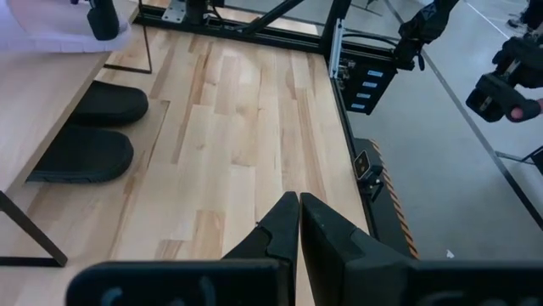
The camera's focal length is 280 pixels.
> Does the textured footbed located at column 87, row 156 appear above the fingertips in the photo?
yes
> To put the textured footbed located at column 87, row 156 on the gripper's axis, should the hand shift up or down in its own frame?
down
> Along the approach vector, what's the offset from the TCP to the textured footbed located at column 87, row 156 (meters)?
~0.288m
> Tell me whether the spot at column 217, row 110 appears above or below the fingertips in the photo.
above
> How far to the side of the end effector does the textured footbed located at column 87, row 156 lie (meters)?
0.292m to the left
